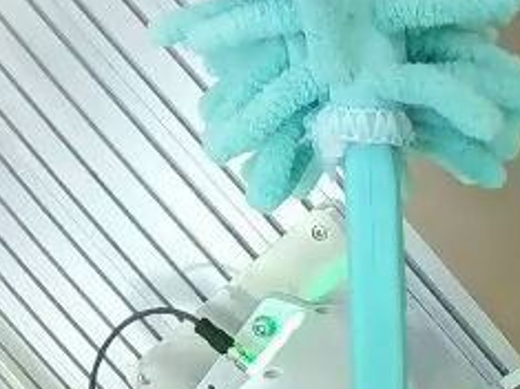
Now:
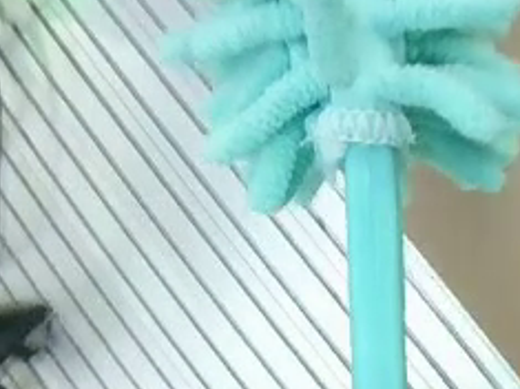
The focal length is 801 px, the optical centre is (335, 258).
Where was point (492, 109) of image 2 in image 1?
moved
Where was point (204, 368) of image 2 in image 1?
[29, 134]
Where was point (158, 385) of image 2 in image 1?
out of view
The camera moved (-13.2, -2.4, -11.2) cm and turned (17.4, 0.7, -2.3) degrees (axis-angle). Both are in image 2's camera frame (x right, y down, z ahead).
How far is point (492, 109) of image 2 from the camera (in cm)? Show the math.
Match in image 1: it moved, so can't triangulate
Depth by eye ≈ 12.9 cm
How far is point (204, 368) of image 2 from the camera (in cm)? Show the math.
Match in image 1: (29, 134)
Lens distortion: too large to triangulate
Depth by eye ≈ 71.2 cm
